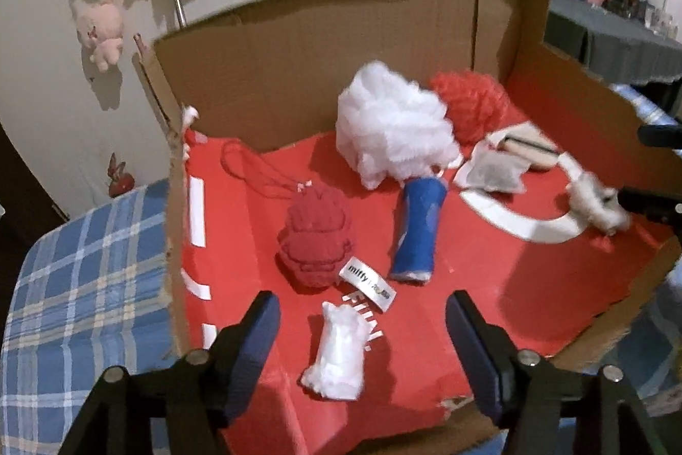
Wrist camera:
After swapping the positions of the red pouf at pixel (474, 106) and the red plush at pixel (315, 236) in an editor, which side of the red pouf at pixel (474, 106) is the red plush at pixel (315, 236) on, right or left?
Answer:
right
If I flick the red-lined cardboard box at pixel (469, 35) sideways toward whichever left-or-right border of the image is farthest, does it go right or left?
Answer:
left
If the red plush at pixel (315, 236) and the blue roll at pixel (419, 231) swapped places, on which side of the blue roll at pixel (419, 231) would the red plush at pixel (315, 236) then be in the image, left or right?
Answer:
right
